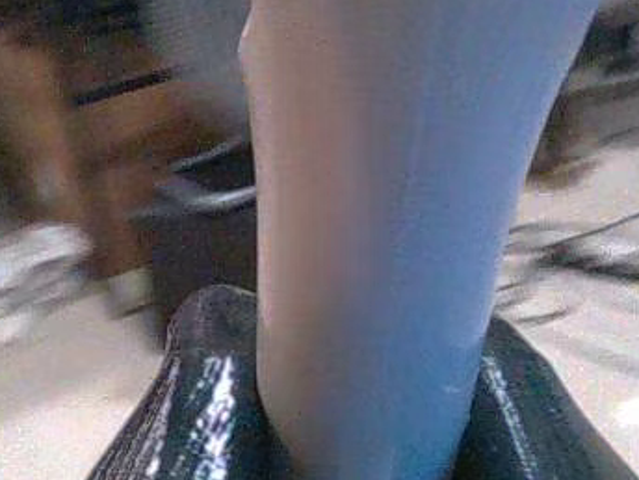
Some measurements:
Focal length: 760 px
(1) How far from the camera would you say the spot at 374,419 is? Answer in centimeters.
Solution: Estimated at 6.2 cm.
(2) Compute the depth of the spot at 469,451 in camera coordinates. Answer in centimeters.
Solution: The spot at 469,451 sits about 7.0 cm away.
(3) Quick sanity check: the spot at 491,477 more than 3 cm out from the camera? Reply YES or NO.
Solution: YES
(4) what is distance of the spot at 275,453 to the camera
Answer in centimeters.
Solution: 6.7 cm, roughly.
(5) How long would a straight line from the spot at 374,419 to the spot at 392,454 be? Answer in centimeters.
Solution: Approximately 0.4 cm.
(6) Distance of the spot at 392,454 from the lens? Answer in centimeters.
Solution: Somewhere near 6.3 cm.
